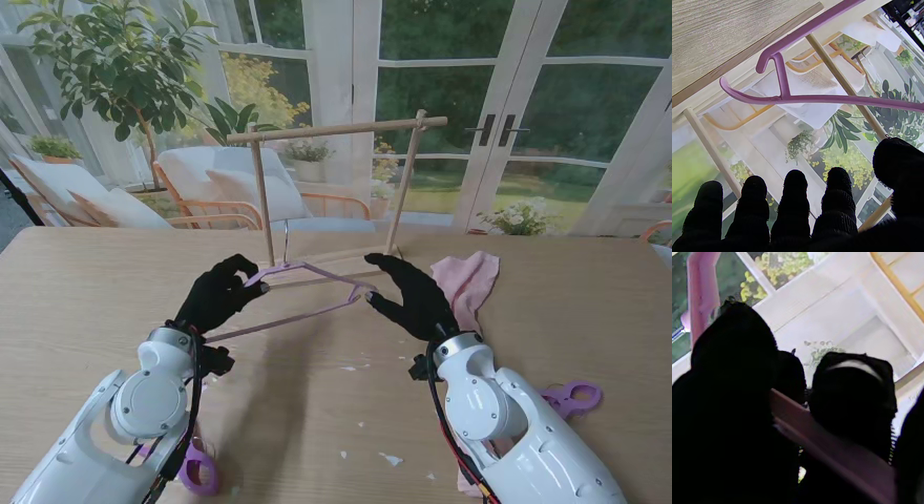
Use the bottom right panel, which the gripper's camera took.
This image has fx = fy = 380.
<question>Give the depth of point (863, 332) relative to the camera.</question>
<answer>53 cm</answer>
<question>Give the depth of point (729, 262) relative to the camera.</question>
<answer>55 cm</answer>
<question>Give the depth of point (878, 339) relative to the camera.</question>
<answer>53 cm</answer>
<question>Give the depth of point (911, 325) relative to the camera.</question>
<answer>53 cm</answer>
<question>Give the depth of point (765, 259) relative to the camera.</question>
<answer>55 cm</answer>
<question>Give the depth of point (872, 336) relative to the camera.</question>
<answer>53 cm</answer>
